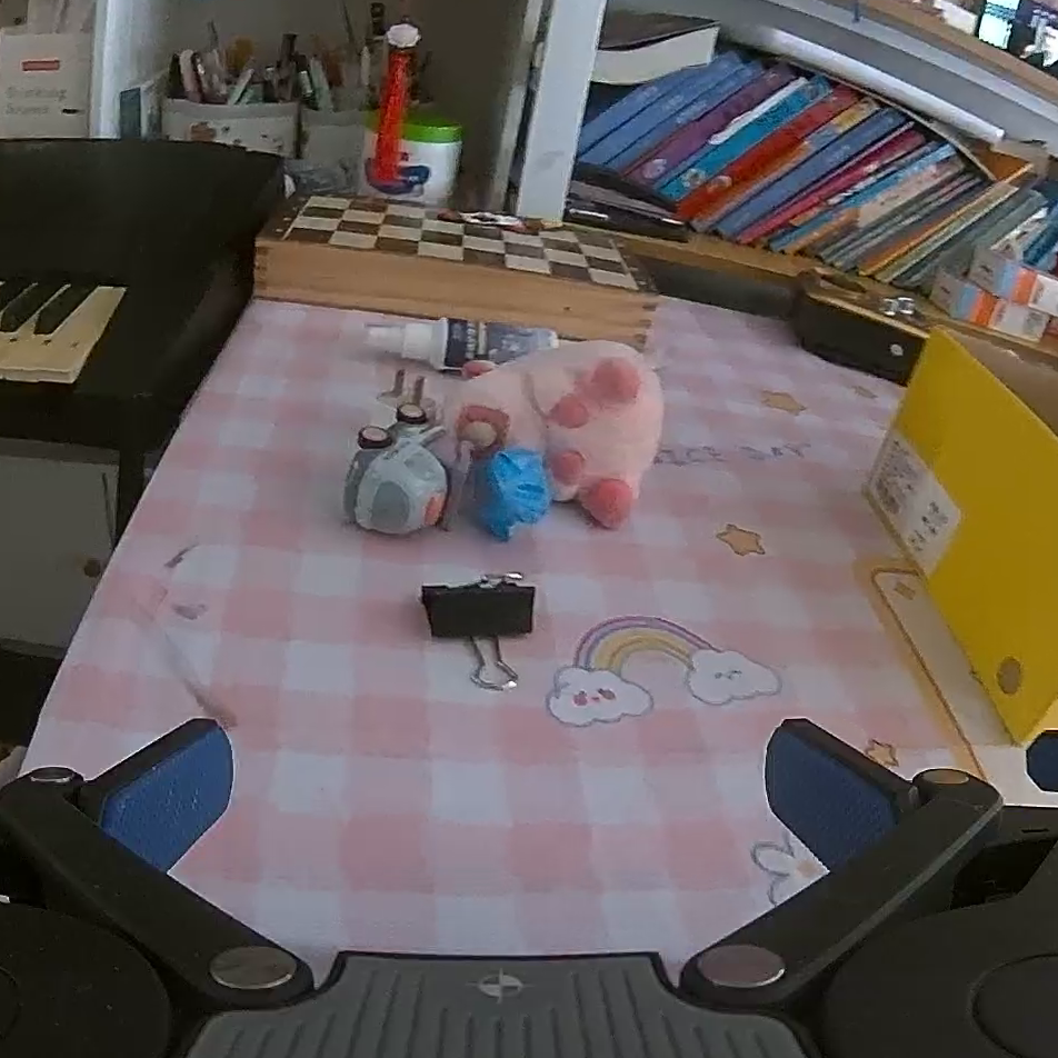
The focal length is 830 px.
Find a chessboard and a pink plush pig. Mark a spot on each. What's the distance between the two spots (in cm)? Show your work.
Chessboard: pixel (361, 253), depth ≈ 54.2 cm
Pink plush pig: pixel (584, 403), depth ≈ 38.3 cm
Gap across the image ≈ 18.5 cm
Depth gap = 54.2 - 38.3 = 15.9 cm
Straight-line distance = √(gap across the image² + depth gap²) = √(18.5² + 15.9²) = 24.4 cm
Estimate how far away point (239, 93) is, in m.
0.717
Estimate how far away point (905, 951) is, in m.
0.058
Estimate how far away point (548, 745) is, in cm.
29.1
